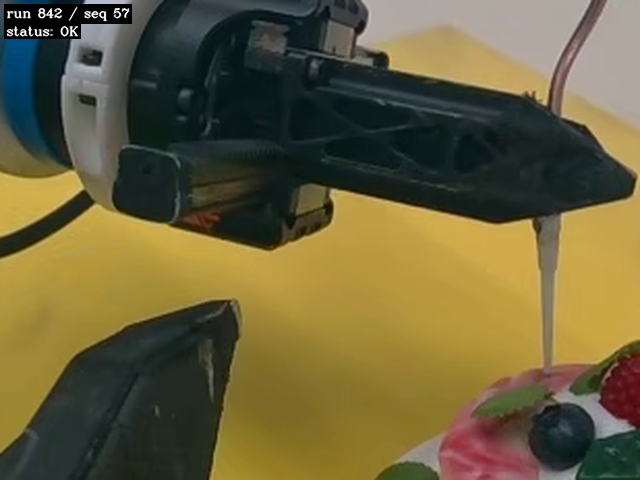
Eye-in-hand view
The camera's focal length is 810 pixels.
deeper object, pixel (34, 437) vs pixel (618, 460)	pixel (618, 460)
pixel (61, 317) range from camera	0.307 meters
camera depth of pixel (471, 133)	0.166 meters
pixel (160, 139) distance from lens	0.183 meters
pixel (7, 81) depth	0.200 meters
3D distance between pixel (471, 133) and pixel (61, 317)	0.194 meters
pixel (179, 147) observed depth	0.160 meters
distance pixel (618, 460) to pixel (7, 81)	0.160 meters
